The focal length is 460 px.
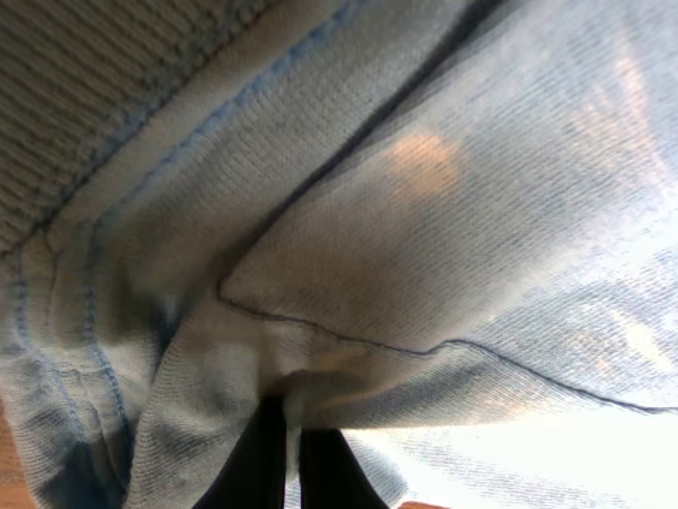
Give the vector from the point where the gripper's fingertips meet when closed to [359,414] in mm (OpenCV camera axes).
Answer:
(14, 1, 6)

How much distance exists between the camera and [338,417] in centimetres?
9.8

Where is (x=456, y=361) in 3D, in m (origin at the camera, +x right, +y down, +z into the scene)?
(0.025, 0.023, 0.101)

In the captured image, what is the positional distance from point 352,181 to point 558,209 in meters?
0.036

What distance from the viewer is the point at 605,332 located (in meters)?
0.099

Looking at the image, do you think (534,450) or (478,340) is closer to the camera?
(478,340)

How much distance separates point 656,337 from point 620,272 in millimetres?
21

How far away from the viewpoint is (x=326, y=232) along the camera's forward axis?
81 mm

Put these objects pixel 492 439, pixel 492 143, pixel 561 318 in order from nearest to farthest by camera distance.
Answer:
pixel 492 143 < pixel 561 318 < pixel 492 439

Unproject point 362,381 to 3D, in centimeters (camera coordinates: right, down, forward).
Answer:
(0.5, 2.6, 9.6)

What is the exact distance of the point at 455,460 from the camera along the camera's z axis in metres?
0.123

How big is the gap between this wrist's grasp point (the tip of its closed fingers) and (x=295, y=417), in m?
0.006

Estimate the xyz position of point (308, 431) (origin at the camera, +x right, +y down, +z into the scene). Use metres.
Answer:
(-0.005, 0.029, 0.075)

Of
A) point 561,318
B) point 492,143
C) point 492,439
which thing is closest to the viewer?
point 492,143

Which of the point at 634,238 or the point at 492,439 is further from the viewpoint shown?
the point at 492,439

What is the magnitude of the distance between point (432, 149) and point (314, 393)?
5.3 centimetres

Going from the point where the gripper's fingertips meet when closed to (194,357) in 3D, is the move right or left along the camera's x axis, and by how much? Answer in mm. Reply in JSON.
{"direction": "left", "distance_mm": 19}

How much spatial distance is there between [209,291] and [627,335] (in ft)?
0.281

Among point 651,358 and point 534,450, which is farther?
point 534,450

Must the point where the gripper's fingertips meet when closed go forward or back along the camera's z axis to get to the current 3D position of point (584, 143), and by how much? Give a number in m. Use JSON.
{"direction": "back", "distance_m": 0.018}

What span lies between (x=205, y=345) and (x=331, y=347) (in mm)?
25

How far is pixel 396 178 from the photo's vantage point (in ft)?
0.255

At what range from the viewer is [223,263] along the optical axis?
3.29 inches

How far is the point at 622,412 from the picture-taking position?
0.114 metres

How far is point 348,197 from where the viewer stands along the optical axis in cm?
7.8

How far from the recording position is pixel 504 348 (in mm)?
100
